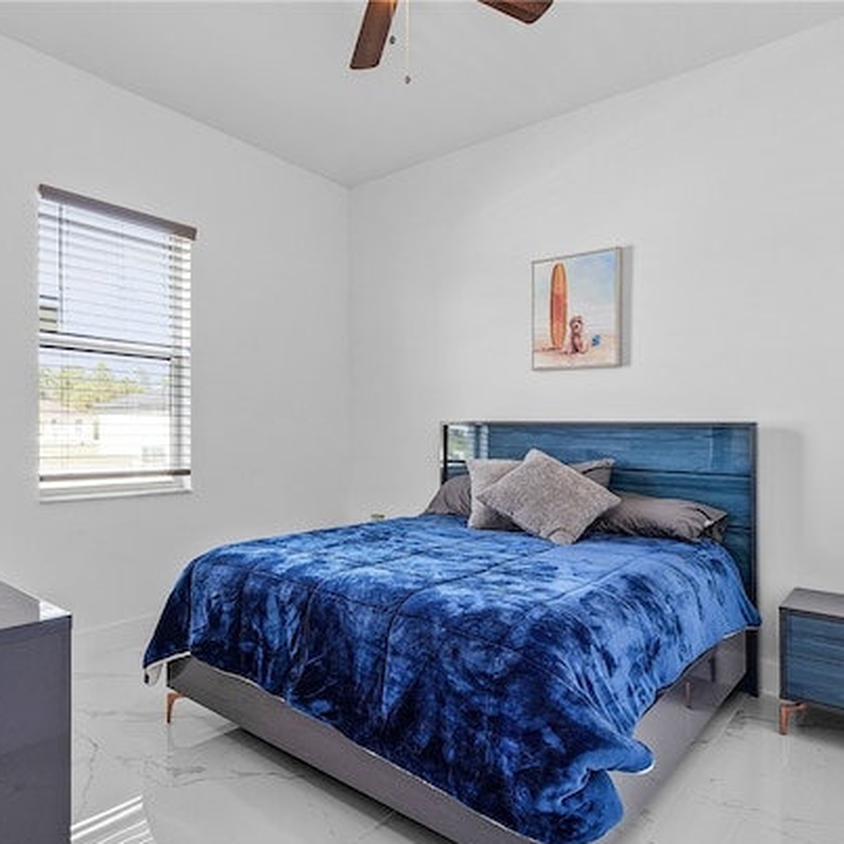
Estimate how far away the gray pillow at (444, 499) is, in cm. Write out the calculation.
Edges: (424, 510), (470, 510)
True size ≈ 25.5 cm
Size in pixels = 470 - 424 = 46 px
Focal length ≈ 670 px
Depth = focal length * true size / size in pixels = 670 * 25.5 / 46 = 371.4 cm
